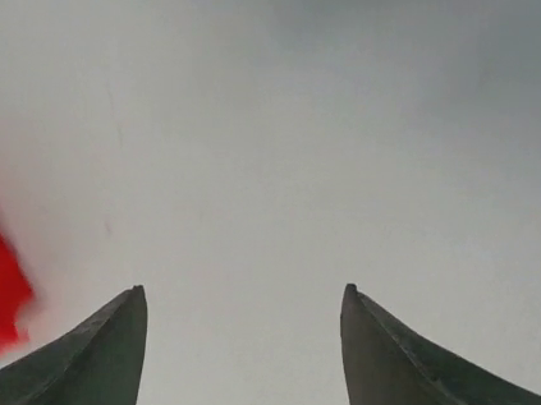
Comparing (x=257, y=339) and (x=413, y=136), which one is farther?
(x=257, y=339)

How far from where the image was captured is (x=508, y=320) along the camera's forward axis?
0.200 meters

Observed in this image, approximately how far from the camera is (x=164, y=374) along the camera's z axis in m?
0.322

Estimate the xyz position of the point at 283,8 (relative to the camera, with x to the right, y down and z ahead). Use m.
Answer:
(0.005, -0.074, 0.215)

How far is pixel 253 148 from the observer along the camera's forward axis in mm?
241

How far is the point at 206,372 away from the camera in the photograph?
0.982 feet

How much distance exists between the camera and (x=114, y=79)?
0.906 ft

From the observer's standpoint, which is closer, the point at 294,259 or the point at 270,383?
the point at 294,259

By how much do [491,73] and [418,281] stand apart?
0.080m

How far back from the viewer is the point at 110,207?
12.04 inches

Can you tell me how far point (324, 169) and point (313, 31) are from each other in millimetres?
53

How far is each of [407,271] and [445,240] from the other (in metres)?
0.021

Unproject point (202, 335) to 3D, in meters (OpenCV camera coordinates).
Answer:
(-0.037, 0.072, 0.293)

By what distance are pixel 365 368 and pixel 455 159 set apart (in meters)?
0.103

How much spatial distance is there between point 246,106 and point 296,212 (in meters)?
0.050

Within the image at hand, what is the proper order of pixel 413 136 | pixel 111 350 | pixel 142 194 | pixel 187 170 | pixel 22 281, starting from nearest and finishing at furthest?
pixel 111 350, pixel 413 136, pixel 187 170, pixel 142 194, pixel 22 281

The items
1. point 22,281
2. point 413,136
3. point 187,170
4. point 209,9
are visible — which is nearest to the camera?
point 413,136

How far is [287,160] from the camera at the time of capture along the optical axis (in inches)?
9.19

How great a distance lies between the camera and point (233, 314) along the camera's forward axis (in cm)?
27.6

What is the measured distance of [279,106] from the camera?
8.98 inches

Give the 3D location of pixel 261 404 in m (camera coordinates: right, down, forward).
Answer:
(-0.005, 0.106, 0.283)

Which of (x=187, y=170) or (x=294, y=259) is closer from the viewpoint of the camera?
(x=294, y=259)

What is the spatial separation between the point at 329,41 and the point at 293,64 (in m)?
0.017
